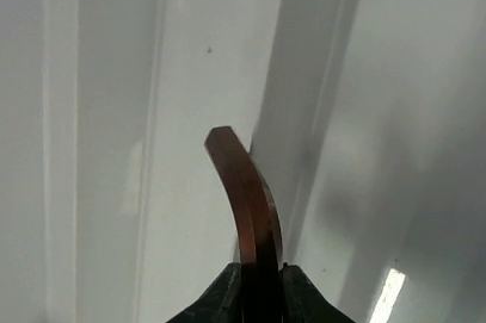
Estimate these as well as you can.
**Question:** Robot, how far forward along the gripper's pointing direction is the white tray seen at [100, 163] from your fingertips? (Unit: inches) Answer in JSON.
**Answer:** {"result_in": 2.7}

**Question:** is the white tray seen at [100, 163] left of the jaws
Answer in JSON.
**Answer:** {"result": true}

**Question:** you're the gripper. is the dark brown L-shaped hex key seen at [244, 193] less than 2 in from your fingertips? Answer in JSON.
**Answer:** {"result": true}

